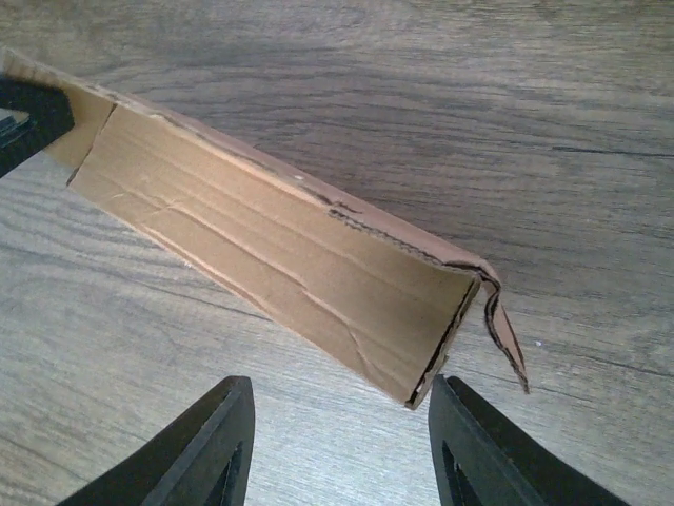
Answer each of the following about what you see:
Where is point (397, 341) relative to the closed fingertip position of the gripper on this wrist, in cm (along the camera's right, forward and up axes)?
(1.8, 3.6, 0.6)

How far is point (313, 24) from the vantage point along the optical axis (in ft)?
0.874

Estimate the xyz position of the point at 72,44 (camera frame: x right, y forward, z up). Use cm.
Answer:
(-21.4, 33.1, 16.9)

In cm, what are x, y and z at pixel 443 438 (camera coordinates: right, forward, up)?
(2.4, 9.1, -4.1)

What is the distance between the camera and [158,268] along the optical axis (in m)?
0.280

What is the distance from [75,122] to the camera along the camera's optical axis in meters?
0.184

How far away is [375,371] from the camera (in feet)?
0.432

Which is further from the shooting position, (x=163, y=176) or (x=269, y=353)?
(x=269, y=353)

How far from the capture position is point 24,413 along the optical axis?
0.300 metres

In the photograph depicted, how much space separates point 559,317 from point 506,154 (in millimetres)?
90

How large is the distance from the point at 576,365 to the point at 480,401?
15.4cm

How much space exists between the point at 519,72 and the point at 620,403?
0.177 metres

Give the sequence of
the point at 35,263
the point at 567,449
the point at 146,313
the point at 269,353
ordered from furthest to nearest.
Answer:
the point at 35,263
the point at 146,313
the point at 269,353
the point at 567,449

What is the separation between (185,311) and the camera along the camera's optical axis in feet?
0.884

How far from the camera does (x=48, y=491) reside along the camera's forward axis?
0.285m

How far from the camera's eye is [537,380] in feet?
0.669

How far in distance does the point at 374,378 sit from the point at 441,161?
0.471 ft

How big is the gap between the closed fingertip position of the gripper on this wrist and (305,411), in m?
0.155

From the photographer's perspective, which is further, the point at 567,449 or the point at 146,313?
the point at 146,313

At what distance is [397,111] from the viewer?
0.242 metres

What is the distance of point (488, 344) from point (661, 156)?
0.410ft

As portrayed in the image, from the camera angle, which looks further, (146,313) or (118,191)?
(146,313)

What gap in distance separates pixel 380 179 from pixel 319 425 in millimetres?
146

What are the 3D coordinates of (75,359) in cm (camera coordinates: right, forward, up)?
(-18.6, 29.2, -7.7)

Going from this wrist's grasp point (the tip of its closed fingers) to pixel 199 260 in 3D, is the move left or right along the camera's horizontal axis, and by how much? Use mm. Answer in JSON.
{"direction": "left", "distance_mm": 54}

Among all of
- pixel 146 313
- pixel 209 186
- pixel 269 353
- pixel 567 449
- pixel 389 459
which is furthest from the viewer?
pixel 146 313

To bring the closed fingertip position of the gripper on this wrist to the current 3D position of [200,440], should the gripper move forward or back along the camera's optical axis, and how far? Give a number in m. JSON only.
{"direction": "back", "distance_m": 0.028}
